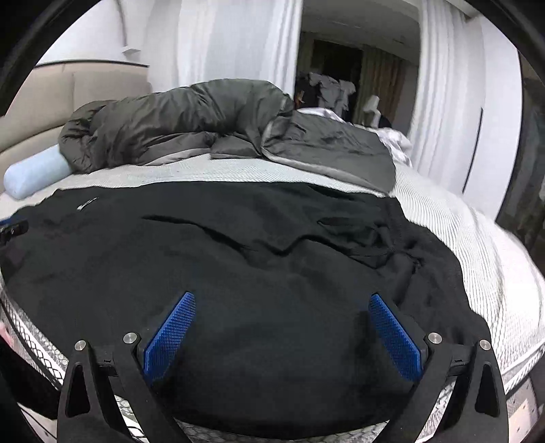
Depth to pixel [349, 88], please. No need to be exact. Don't use digits.
three hundred centimetres
Does pixel [258, 345] sit beyond the 20 centimetres mark from the camera? True or false?
false
Pixel [251, 339] or pixel [434, 250], farther from camera?
pixel [434, 250]
depth check: pixel [231, 385] beyond pixel [282, 311]? True or false?
false
How far off is pixel [344, 331] from whoever took this picture? No need to be exact. Don't use digits.
fifteen centimetres
Now find how far pixel [282, 311] is from pixel [349, 88]. No need to be exact. Don't use digits.
four hundred seven centimetres
